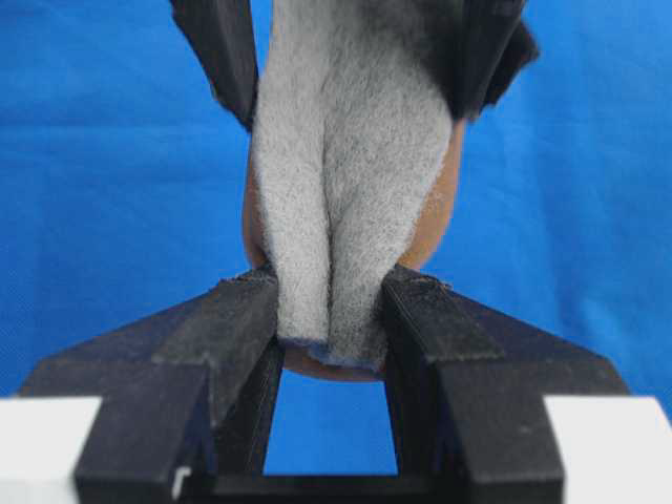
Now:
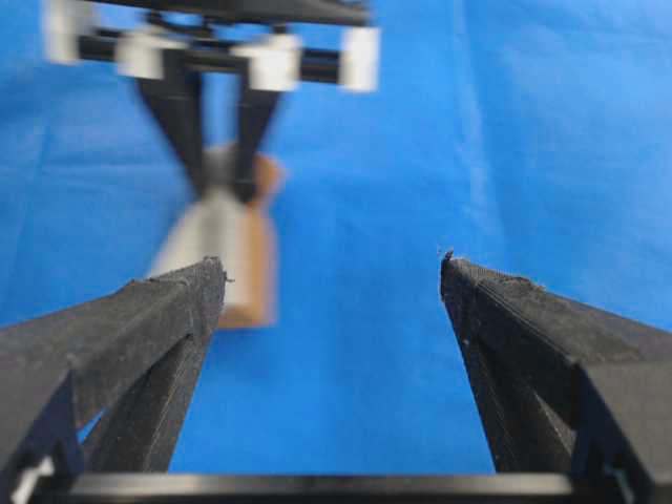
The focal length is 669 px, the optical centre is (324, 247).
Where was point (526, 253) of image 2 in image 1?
[576, 259]
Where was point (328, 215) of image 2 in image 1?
hidden
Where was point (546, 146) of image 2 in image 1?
[606, 107]
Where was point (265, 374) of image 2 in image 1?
hidden
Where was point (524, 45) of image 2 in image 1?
out of view
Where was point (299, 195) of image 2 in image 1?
hidden
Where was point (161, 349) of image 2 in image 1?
on the gripper
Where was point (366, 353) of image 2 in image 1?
[374, 392]
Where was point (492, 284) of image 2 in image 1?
on the gripper
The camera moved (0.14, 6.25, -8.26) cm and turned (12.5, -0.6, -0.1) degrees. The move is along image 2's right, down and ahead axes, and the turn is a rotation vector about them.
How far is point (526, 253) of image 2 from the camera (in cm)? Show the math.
Match in image 1: (576, 259)
Lens distortion: small
Corrected for the turn = (576, 259) rotated by (-12.5, 0.6, 0.1) degrees = (591, 409)
Disparity in y = 409 − 253 = 156 px
Pixels from centre = 409 − 247 = 162 px
Depth = (focal length × move down − pixels from centre × move ahead) ÷ disparity = (669 × 6.25 − 162 × (-8.26)) ÷ 156 = (4181.25 − (-1338.12)) ÷ 156 = 5519.37 ÷ 156 = 35.4 cm
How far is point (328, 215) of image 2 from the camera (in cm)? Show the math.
Match in image 1: hidden, so can't triangulate
Depth ≈ 37.4 cm
